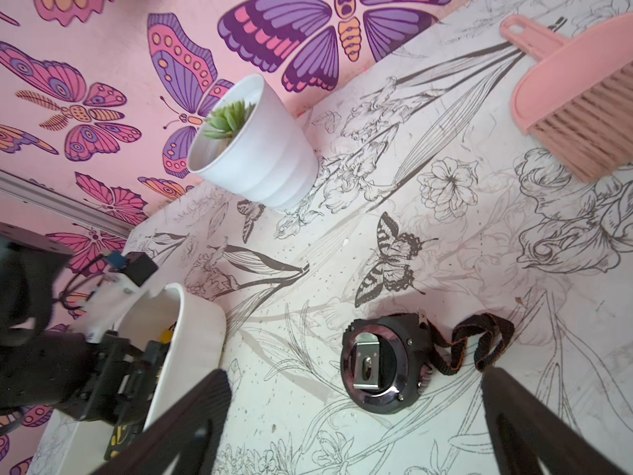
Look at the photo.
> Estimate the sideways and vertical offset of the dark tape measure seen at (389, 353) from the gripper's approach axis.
2.2 centimetres to the right; 5.9 centimetres down
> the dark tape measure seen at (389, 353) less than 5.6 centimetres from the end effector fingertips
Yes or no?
no
